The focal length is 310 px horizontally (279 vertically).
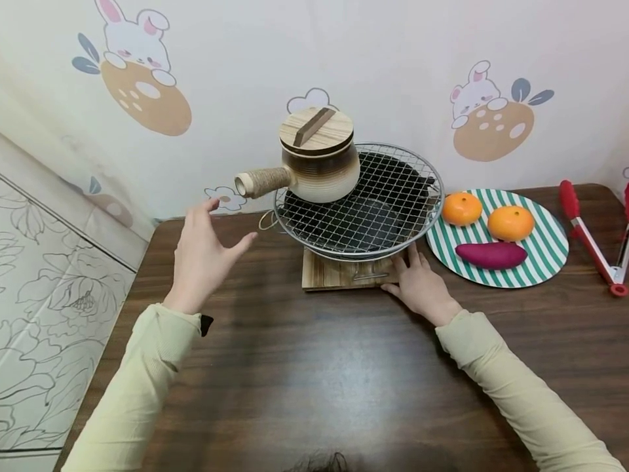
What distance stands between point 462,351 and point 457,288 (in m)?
0.169

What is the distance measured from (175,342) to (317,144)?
298 millimetres

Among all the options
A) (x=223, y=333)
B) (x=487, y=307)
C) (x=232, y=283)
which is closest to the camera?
(x=487, y=307)

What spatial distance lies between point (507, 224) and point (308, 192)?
36.5 cm

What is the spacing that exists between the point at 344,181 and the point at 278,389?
1.202 feet

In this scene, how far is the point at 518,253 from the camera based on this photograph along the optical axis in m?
0.493

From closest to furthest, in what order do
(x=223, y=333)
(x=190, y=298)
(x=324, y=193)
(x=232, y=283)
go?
(x=190, y=298) < (x=324, y=193) < (x=223, y=333) < (x=232, y=283)

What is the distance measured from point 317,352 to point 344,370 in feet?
0.175

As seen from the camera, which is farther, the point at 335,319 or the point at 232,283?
the point at 232,283

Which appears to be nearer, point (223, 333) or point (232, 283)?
point (223, 333)

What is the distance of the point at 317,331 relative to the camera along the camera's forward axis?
20.55 inches

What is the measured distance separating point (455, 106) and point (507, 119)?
0.092 metres

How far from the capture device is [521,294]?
489mm

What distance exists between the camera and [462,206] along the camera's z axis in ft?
1.840

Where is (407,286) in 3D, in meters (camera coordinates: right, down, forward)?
(0.147, 0.088, 0.471)

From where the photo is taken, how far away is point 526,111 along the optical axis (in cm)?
48.1

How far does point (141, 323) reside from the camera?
338 millimetres

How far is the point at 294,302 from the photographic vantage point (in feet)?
1.847

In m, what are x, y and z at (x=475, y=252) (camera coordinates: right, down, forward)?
(0.274, 0.032, 0.500)

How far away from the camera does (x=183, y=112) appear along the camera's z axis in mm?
488

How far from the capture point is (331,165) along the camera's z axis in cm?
42.0

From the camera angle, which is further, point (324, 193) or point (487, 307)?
point (487, 307)

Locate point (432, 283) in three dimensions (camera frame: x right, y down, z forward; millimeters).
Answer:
(180, 80, 452)
